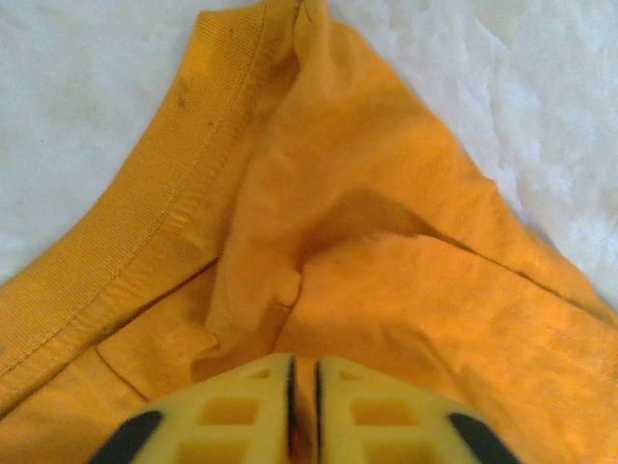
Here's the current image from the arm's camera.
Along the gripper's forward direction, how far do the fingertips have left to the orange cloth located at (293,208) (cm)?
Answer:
approx. 6cm
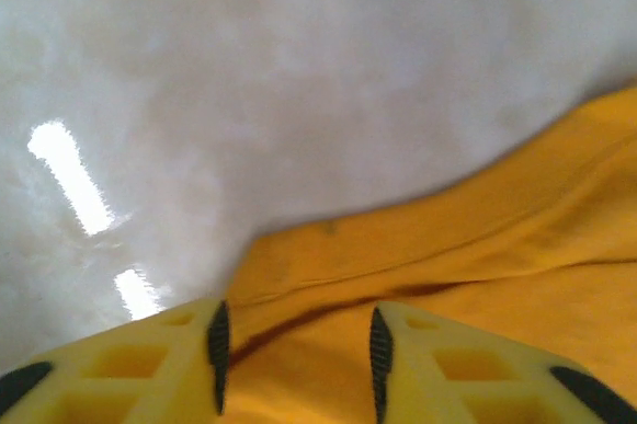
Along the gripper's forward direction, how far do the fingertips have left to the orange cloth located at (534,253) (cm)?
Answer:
approx. 5cm
